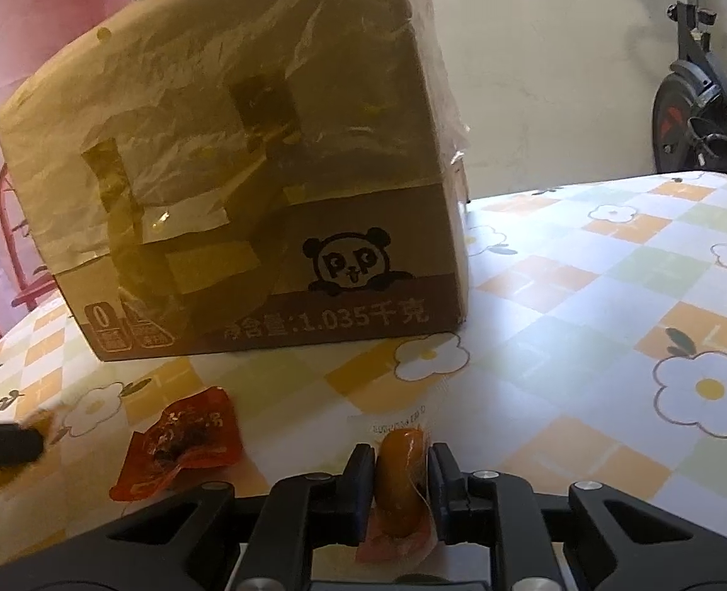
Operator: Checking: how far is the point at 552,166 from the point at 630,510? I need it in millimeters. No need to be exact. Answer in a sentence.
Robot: It comes to 1633 mm.
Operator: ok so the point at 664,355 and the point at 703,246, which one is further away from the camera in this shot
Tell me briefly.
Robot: Looks like the point at 703,246.
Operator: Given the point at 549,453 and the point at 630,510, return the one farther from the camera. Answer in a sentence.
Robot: My answer is the point at 549,453.
